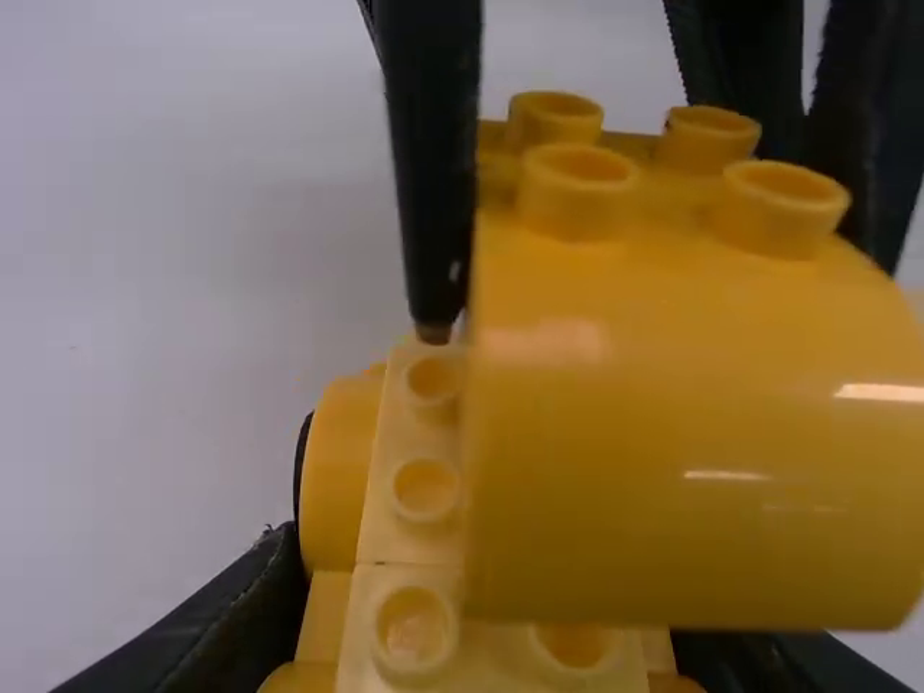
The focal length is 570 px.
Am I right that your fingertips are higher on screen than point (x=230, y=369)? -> No.
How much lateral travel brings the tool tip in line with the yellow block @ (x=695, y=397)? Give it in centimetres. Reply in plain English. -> The off-center distance of the yellow block @ (x=695, y=397) from the gripper centerline is 1.4cm to the right.
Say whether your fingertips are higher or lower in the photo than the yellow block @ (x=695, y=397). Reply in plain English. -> The fingertips are lower in the photo.
